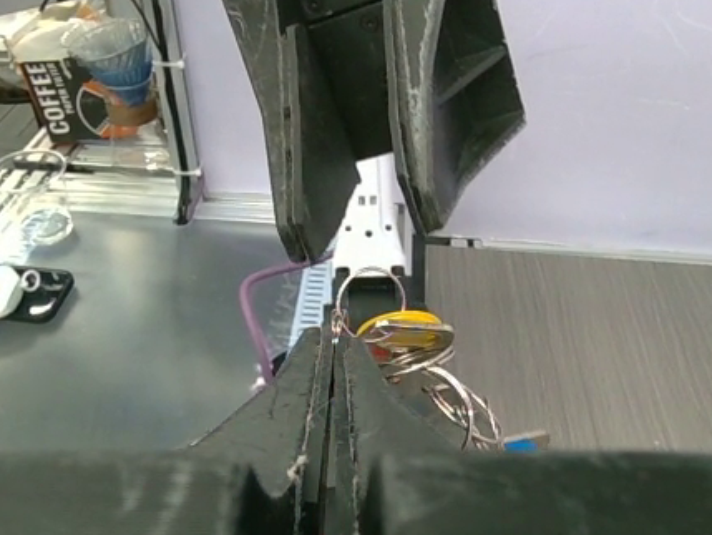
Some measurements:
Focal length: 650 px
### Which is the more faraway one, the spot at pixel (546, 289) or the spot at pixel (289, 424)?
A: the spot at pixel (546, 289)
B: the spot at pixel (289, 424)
A

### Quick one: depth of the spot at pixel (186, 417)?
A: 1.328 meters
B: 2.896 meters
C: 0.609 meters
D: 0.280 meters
C

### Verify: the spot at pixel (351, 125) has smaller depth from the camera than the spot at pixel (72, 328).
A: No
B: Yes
B

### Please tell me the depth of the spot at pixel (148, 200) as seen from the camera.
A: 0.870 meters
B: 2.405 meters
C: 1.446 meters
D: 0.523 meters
A

